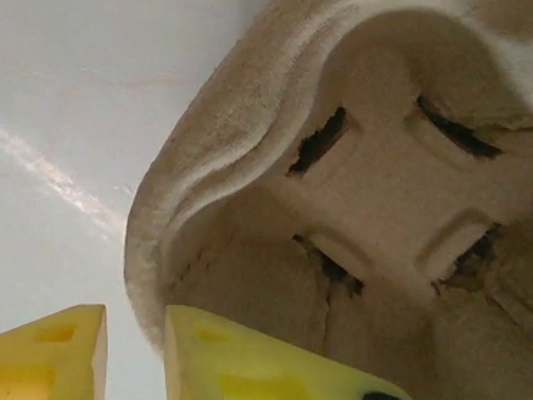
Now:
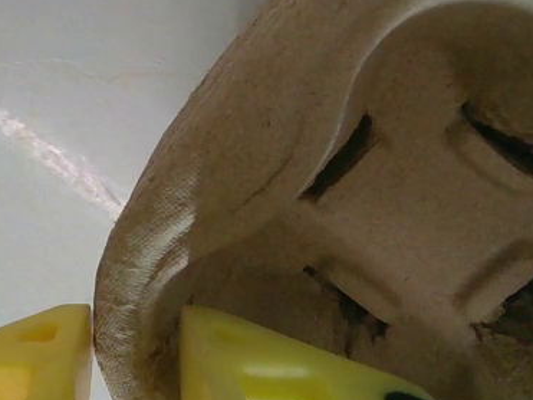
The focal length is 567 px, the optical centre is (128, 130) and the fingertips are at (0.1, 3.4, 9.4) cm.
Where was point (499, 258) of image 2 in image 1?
[450, 224]
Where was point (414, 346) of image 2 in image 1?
[385, 302]
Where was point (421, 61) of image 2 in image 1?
[384, 62]
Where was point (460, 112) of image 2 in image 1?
[416, 104]
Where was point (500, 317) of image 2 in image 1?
[453, 273]
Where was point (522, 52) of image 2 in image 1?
[452, 51]
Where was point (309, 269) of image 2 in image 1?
[297, 237]
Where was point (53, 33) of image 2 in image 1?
[81, 46]
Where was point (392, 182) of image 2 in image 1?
[363, 161]
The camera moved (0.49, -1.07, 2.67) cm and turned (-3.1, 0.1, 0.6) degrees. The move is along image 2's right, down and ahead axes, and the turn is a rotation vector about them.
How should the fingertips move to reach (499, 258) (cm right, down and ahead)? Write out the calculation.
Same point in image 1: (450, 224)
Lens distortion: small
With the camera's turn undone = (450, 224) rotated by (3.1, -0.1, -0.6) degrees = (447, 189)
Parallax in y = 189 − 258 = -69 px
Pixels from centre = 189 − 130 = 59 px
Depth = (focal length × move down − pixels from centre × move ahead) / parallax = (567 × (-1.07) − 59 × 2.67) / (-69) = (-606.69 − 157.53) / (-69) = -764.22 / (-69) = 11.1 cm
Right of the camera = (x − centre x) × depth / focal length = (499 − 128) × 11.1 / 567 = 7.3 cm
Down from the camera = (y − centre y) × depth / focal length = (258 − 130) × 11.1 / 567 = 2.5 cm
Offset = (right, down, depth) − fingertips = (7.3, 2.5, 11.1) − (0.1, 3.4, 9.4) = (7.2, -0.9, 1.7) cm
Between the fingers? no
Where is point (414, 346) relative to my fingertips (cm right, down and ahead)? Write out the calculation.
Same point in image 1: (385, 302)
Lens distortion: small
With the camera's turn undone = (385, 302) rotated by (3.1, -0.1, -0.6) degrees = (382, 266)
Parallax in y = 266 − 346 = -80 px
Pixels from centre = 266 − 130 = 136 px
Depth = (focal length × move down − pixels from centre × move ahead) / parallax = (567 × (-1.07) − 136 × 2.67) / (-80) = (-606.69 − 363.12) / (-80) = -969.81 / (-80) = 12.1 cm
Right of the camera = (x − centre x) × depth / focal length = (414 − 128) × 12.1 / 567 = 6.1 cm
Down from the camera = (y − centre y) × depth / focal length = (346 − 130) × 12.1 / 567 = 4.6 cm
Offset = (right, down, depth) − fingertips = (6.1, 4.6, 12.1) − (0.1, 3.4, 9.4) = (6.0, 1.2, 2.7) cm
Between the fingers? no
